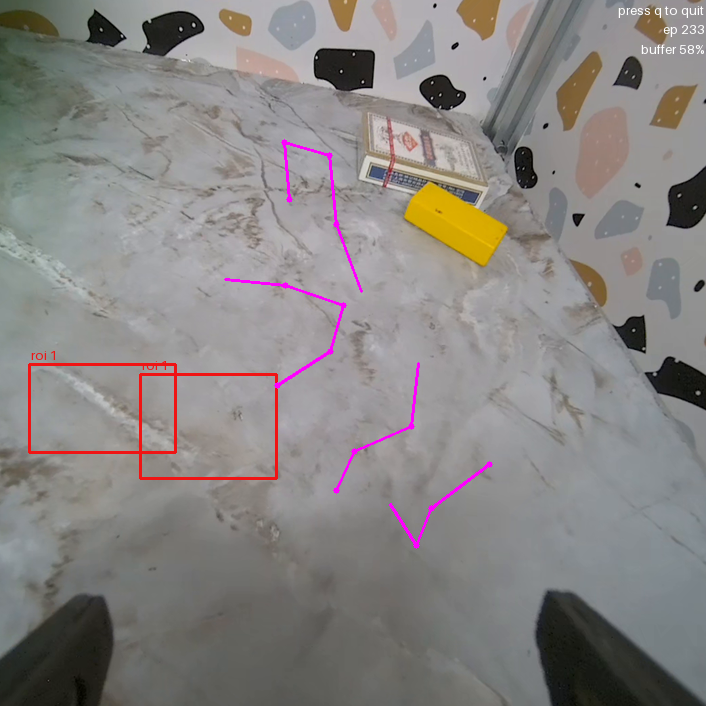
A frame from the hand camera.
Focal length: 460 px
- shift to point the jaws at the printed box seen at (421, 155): 6.2 cm to the right; 6.4 cm up
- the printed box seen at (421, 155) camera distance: 31.0 cm
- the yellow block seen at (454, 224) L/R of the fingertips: Right
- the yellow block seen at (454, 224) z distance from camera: 27.6 cm
